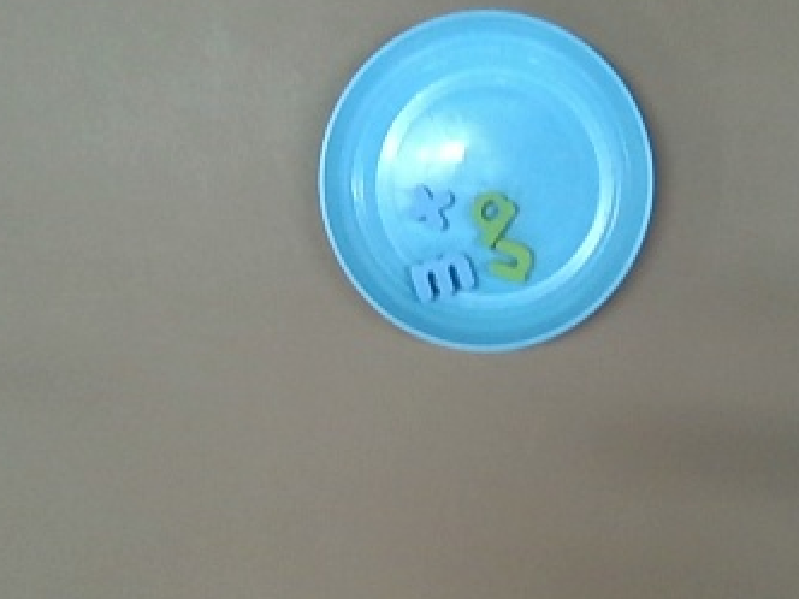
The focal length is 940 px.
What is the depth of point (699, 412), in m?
0.595
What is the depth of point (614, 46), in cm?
55.8
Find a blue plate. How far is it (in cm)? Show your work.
Position in the image: (487, 150)
Edge pixels: (487, 13), (487, 350)
Span in the image = 350 − 13 = 337 px
Actual span ≈ 19.8 cm
Depth = focal length × actual span / span in the image = 940 × 19.8 / 337 = 55.2 cm
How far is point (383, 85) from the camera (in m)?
0.558
